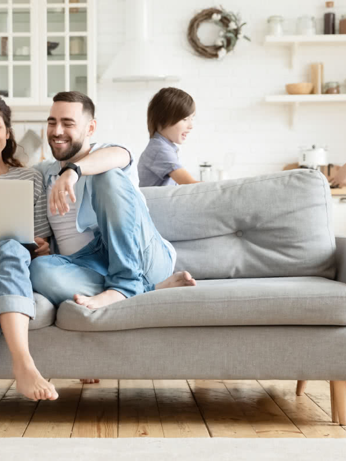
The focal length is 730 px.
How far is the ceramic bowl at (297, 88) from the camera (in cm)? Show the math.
Edges: (285, 88), (313, 88)
Real size ~ 20.2 cm
Size in pixels = 313 - 285 = 28 px
Distance from the camera = focal length * real size / size in pixels = 730 * 20.2 / 28 = 526.6 cm
